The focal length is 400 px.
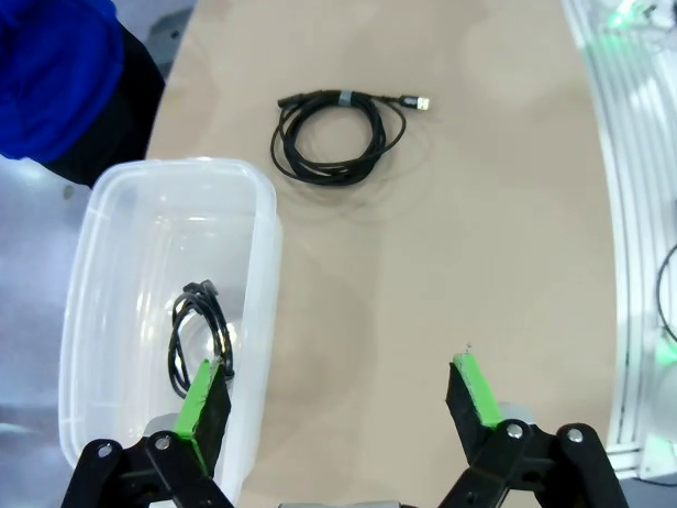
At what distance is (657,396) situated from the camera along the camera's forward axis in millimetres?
431

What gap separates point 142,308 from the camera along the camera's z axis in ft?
1.43

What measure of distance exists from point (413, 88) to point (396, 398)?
35.7 cm

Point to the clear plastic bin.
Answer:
[263,212]

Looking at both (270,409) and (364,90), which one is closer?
(270,409)

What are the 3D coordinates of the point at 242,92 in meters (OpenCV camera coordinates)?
(-0.128, -0.215, 0.493)

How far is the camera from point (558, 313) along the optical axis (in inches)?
14.70

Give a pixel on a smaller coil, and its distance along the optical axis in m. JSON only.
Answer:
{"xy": [199, 333], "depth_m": 0.424}

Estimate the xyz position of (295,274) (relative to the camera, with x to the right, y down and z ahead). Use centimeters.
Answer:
(-4.7, 2.2, 42.8)

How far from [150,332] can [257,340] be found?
0.19 metres

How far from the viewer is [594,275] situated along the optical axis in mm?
374

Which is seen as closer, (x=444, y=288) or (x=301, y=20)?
(x=444, y=288)

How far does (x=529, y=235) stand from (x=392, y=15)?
34.8 centimetres

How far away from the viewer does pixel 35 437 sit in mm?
1416

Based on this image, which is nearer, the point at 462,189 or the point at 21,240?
the point at 462,189

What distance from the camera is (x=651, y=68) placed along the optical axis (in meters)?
0.55

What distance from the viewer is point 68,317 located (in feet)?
1.12

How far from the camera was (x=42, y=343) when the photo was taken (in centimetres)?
150.1

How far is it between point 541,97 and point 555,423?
0.38m
